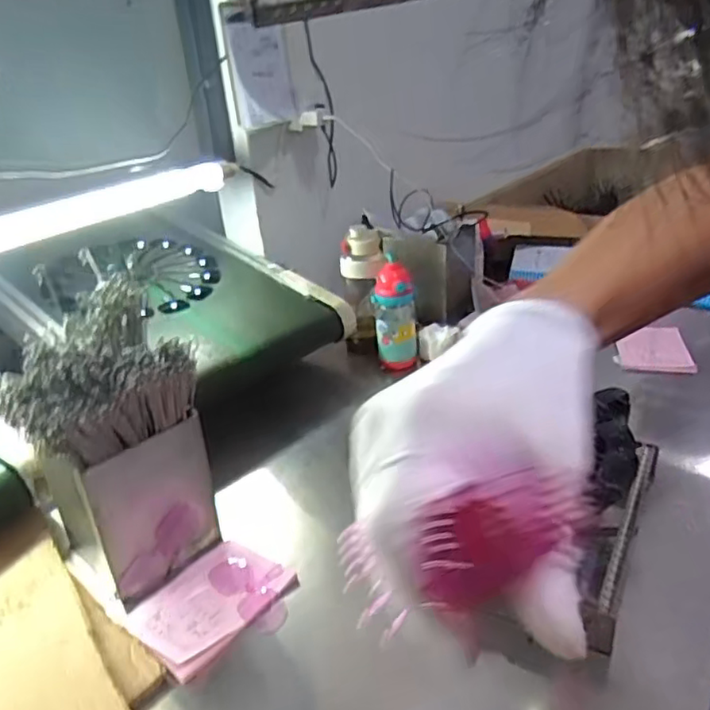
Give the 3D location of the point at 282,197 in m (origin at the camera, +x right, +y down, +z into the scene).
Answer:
(-0.162, -0.351, 1.384)

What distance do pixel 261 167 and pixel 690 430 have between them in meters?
1.557

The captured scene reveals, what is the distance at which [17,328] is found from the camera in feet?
3.626

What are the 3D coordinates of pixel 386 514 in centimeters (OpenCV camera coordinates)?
(1.0, 5.3, 20.8)

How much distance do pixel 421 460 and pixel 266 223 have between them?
1240 millimetres

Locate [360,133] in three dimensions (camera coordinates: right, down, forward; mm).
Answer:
(12, -508, 1430)

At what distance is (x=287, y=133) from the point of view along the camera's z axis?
130.7 centimetres

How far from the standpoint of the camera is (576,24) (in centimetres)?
127.6

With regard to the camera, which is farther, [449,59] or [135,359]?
[449,59]

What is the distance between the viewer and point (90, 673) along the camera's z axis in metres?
0.652

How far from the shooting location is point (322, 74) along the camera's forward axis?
131.0 cm

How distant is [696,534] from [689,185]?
2.279ft

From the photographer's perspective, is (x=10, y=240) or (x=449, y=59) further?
(x=10, y=240)

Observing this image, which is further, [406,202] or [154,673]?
[406,202]

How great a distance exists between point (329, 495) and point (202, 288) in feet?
1.651

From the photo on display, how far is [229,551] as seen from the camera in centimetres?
81.9

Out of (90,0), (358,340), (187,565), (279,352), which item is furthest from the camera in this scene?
(358,340)

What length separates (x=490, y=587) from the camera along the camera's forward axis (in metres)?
0.207

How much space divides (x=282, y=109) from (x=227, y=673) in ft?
3.397

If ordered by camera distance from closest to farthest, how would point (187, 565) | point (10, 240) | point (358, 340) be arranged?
point (187, 565), point (358, 340), point (10, 240)

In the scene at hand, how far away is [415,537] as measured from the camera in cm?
20.5

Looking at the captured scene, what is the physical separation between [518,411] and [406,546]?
64 mm

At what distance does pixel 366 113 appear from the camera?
1.421 m
